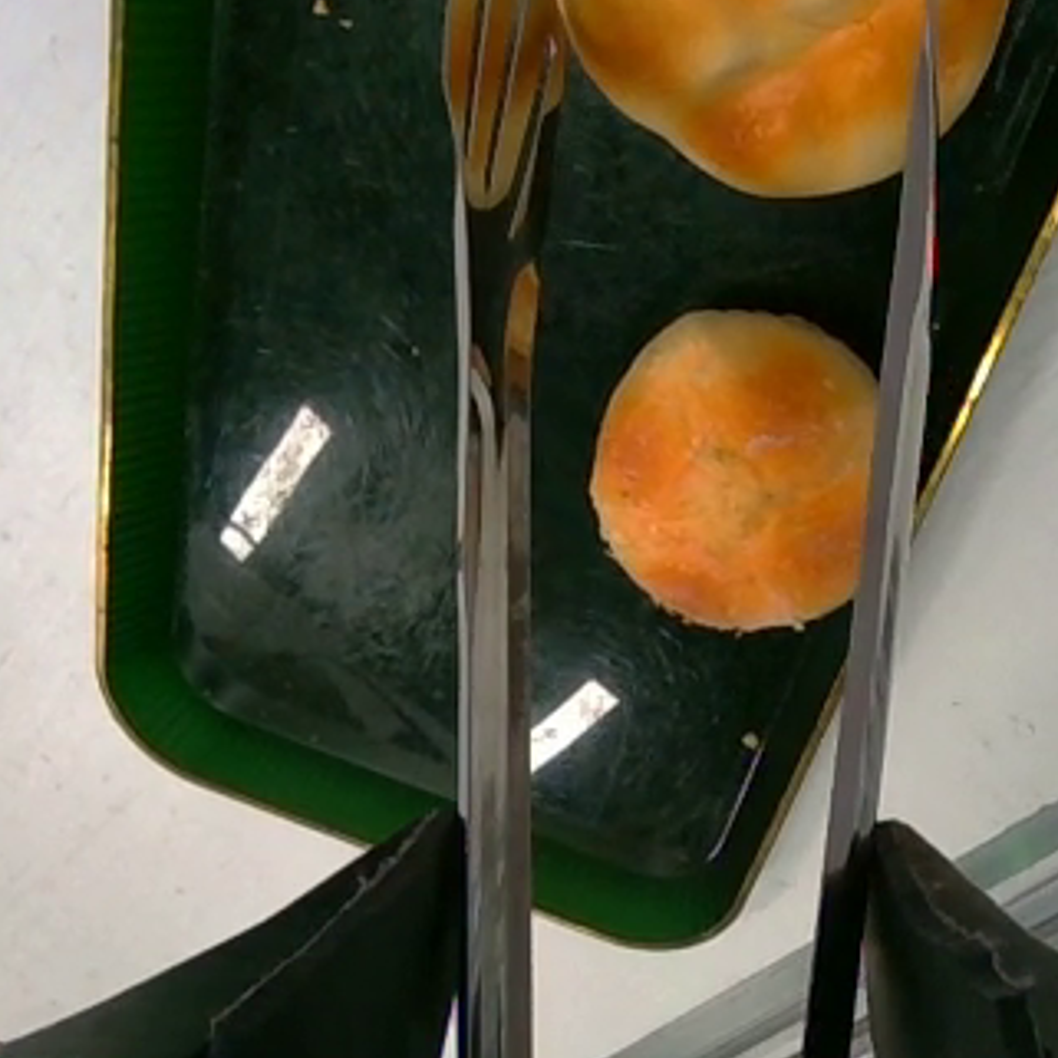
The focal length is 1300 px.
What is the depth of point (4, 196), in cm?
29.5
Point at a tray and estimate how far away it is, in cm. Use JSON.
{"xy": [278, 496], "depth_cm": 32.3}
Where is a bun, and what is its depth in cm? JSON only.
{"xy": [749, 24], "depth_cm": 19.9}
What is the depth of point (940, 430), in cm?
27.5
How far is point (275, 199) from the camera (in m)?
0.280
